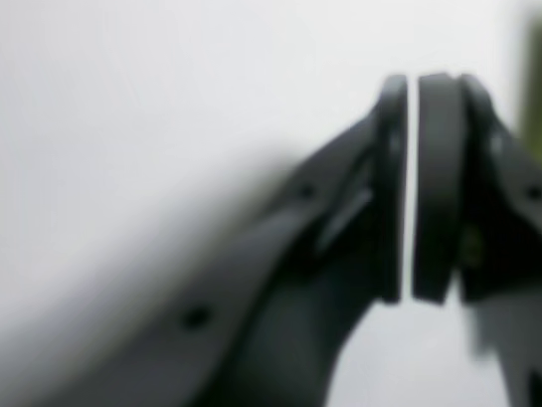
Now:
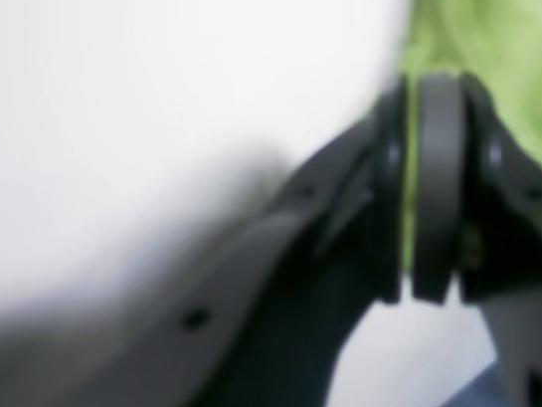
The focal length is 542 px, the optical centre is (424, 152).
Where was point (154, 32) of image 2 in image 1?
out of view
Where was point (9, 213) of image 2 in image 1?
out of view
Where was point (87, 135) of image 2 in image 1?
out of view
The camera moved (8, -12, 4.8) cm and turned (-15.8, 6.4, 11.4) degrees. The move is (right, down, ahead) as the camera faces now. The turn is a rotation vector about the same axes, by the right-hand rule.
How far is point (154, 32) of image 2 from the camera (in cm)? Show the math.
Match in image 1: out of view, so can't triangulate
Estimated depth ≈ 12.5 cm
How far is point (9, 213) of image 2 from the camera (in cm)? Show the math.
Match in image 1: out of view, so can't triangulate
Estimated depth ≈ 11.3 cm
